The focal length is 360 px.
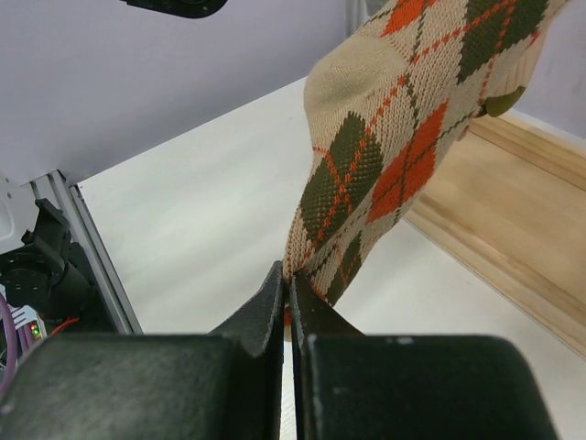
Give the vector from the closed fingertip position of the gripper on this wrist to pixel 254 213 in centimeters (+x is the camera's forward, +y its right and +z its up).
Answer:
(38.9, -5.4, 3.2)

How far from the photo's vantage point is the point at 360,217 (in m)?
0.138

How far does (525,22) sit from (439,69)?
1.59 inches

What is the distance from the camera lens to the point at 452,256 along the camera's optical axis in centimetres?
44.9

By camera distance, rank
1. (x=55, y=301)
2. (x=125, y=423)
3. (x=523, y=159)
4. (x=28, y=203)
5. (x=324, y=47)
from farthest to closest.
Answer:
(x=324, y=47)
(x=523, y=159)
(x=55, y=301)
(x=28, y=203)
(x=125, y=423)

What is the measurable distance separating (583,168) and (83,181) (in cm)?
78.3

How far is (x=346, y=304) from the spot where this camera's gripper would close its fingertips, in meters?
0.295

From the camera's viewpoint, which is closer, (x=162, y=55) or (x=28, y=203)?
(x=28, y=203)

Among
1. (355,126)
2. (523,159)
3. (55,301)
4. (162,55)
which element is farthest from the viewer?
(162,55)

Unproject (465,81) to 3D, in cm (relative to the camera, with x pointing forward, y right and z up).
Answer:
(13.3, 6.5, 5.2)

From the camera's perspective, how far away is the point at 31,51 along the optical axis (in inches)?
21.29

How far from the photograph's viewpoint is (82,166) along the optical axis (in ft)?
2.246

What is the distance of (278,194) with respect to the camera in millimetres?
557

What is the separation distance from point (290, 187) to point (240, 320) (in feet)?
1.585

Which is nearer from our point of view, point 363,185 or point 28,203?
point 363,185

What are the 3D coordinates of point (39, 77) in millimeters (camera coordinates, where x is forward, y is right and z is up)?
(565, -402, 229)

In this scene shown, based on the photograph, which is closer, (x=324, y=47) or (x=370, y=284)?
(x=370, y=284)

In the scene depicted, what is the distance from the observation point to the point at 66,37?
55.5 cm

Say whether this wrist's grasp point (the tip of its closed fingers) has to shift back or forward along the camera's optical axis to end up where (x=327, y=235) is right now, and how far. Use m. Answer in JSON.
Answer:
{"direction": "back", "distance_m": 0.021}

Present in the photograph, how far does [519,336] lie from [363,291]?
0.171 m

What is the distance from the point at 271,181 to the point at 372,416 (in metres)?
0.555

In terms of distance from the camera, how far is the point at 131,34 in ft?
1.983

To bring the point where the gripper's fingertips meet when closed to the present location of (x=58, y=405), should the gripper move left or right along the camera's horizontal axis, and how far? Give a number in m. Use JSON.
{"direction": "left", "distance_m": 0.018}

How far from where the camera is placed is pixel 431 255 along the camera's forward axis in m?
0.457

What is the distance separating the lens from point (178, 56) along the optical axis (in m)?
0.672

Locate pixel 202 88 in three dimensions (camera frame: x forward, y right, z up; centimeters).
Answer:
(73.9, -18.4, 27.4)

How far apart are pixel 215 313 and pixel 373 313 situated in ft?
0.621
